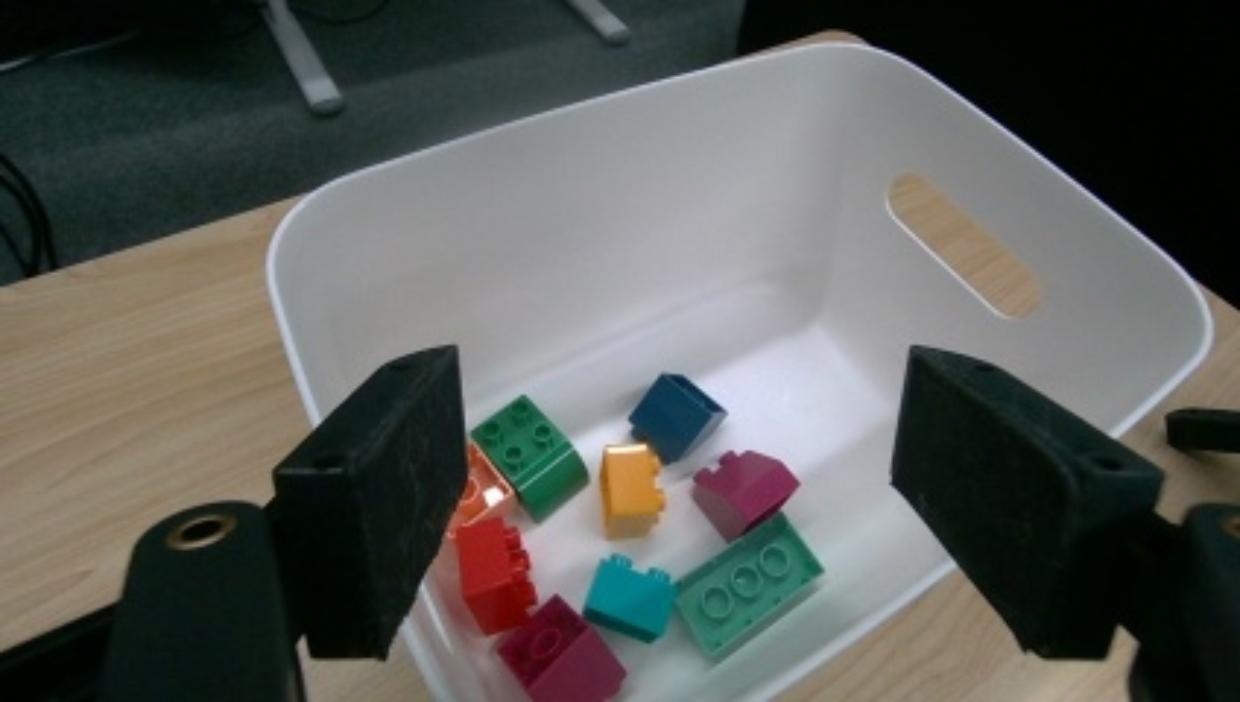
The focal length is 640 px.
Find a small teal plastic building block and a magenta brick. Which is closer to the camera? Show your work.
Small teal plastic building block: at (630, 601), depth ≈ 23.9 cm
Magenta brick: at (741, 489), depth ≈ 26.7 cm
Comparison: 23.9 < 26.7
Answer: small teal plastic building block
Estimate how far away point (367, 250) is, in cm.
21.2
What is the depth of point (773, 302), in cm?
36.5
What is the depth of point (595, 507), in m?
0.290
